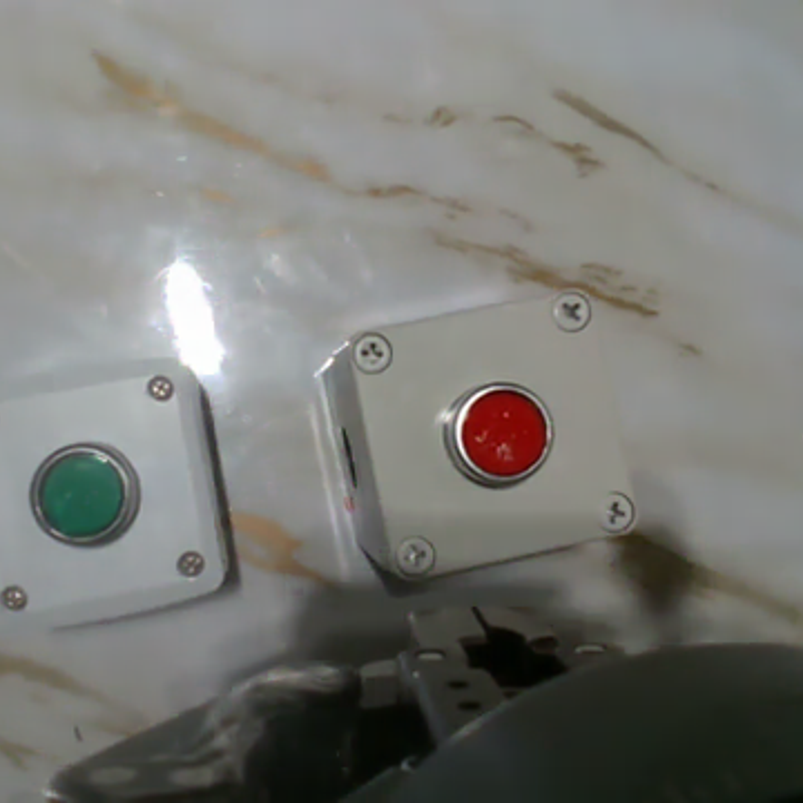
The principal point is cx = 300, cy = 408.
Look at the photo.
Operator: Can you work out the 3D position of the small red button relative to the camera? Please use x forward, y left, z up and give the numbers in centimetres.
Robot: (28.0, -5.6, -0.5)
